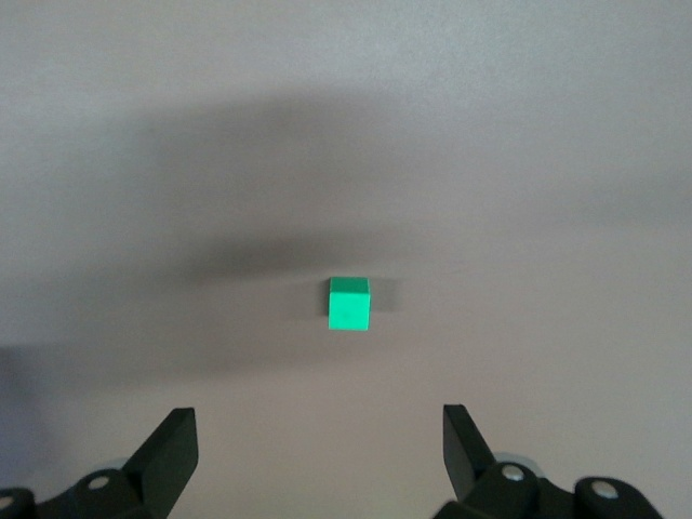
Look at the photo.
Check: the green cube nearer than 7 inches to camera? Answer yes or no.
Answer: no
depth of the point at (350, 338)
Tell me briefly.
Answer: It's about 16.4 inches away.
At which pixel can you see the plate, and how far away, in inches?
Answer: The camera can't see the plate from here.
